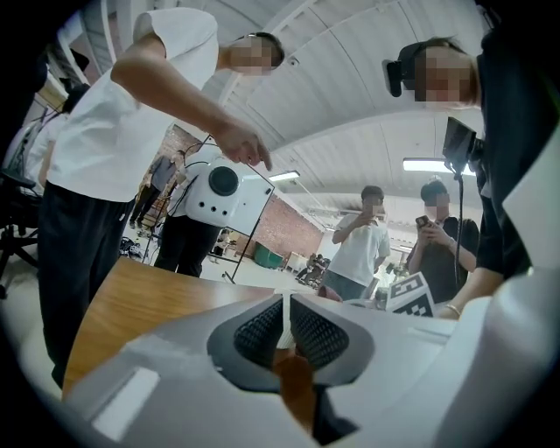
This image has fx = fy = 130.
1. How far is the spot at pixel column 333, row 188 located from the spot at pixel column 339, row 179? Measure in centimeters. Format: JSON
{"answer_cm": 36.8}
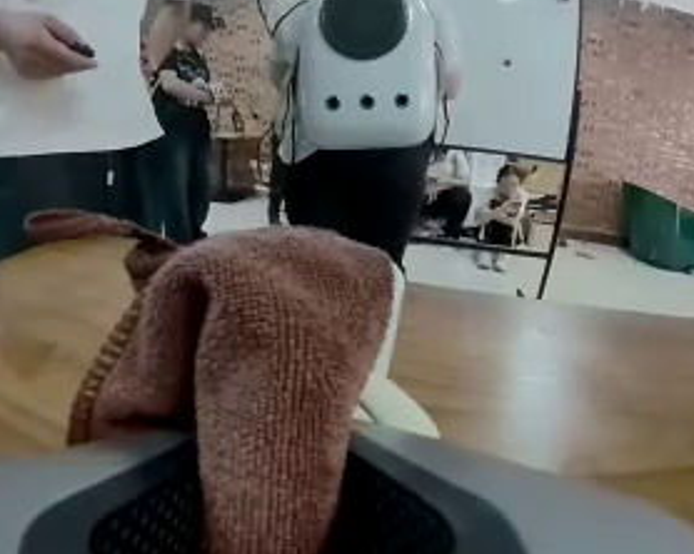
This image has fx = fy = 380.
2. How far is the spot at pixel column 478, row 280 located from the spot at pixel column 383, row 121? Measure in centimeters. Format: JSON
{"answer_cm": 180.6}
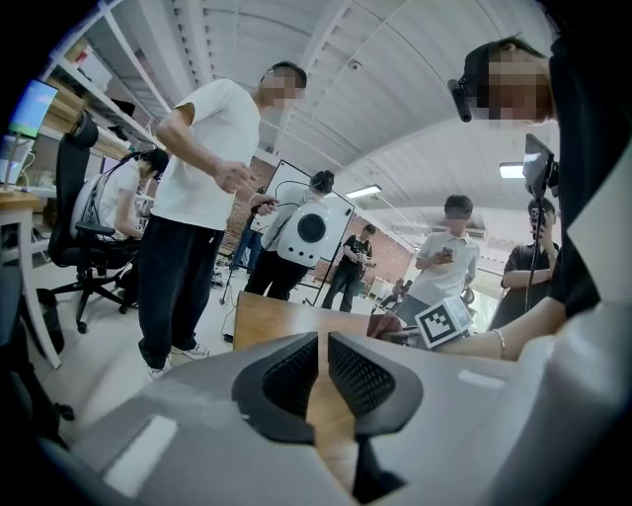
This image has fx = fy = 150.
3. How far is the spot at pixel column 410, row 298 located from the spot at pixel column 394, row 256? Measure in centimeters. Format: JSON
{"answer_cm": 479.9}
